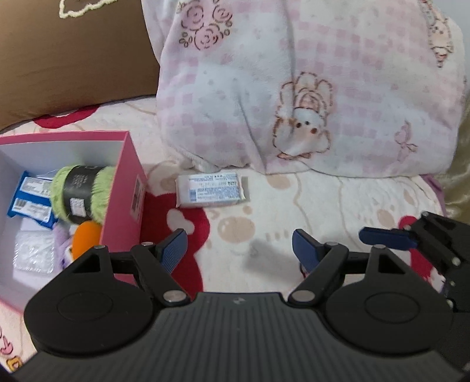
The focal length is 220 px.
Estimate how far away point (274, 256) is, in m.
0.270
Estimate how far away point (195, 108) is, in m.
0.257
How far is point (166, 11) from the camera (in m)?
0.213
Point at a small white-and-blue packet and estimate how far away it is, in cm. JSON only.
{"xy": [212, 190], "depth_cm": 28.3}
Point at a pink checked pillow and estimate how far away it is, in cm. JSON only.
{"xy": [308, 88], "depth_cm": 26.8}
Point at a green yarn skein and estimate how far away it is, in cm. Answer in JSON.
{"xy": [81, 191], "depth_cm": 19.7}
